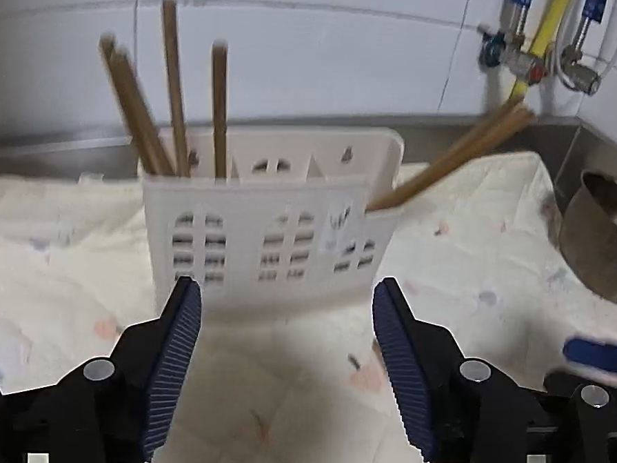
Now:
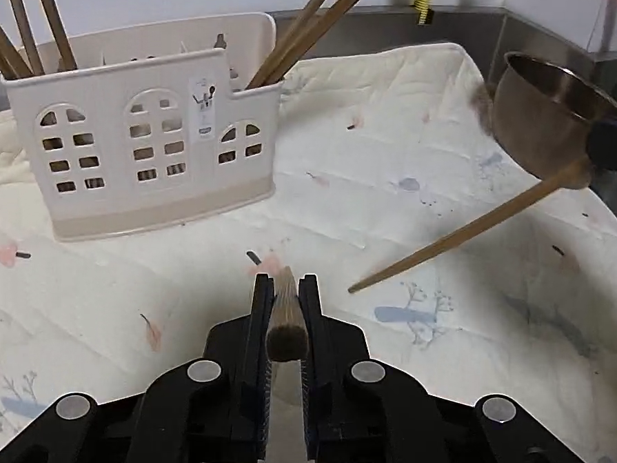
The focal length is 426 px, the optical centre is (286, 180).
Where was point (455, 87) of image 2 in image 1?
[528, 196]
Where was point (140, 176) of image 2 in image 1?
[260, 278]
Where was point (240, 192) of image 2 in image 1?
[342, 296]
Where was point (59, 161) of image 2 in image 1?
[185, 257]
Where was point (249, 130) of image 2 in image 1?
[367, 245]
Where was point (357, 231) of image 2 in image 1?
hidden
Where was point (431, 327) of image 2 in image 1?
hidden
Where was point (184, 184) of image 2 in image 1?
[297, 287]
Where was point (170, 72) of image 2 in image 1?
[315, 195]
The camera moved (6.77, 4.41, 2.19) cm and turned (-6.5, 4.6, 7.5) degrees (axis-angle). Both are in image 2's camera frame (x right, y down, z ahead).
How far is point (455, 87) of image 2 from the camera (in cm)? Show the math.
Same point in image 1: (528, 196)
Lens distortion: too large to triangulate
Estimated depth ~ 53.5 cm
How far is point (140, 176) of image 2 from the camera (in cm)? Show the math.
Same point in image 1: (260, 278)
Lens distortion: too large to triangulate
Estimated depth ~ 29.3 cm
